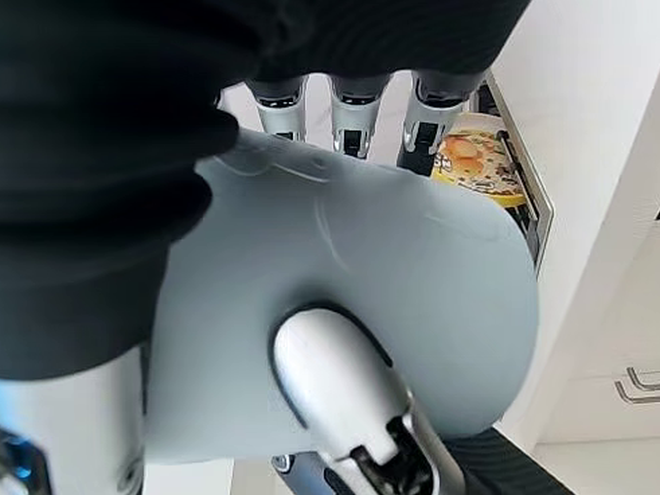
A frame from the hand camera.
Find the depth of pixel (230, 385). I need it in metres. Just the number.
0.086
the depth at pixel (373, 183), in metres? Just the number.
0.101
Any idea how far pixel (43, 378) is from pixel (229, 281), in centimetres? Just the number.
3.4
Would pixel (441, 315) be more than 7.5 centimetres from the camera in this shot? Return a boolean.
True
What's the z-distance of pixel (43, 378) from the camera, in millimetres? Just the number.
63
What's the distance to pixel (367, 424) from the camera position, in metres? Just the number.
0.082
